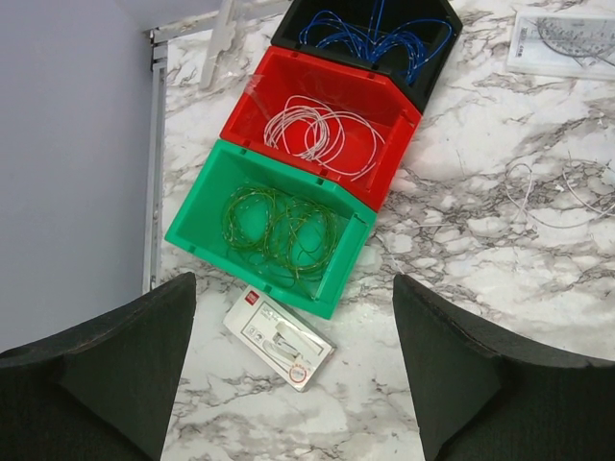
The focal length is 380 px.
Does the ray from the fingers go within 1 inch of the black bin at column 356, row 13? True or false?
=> False
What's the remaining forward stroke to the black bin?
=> ~16.7 inches
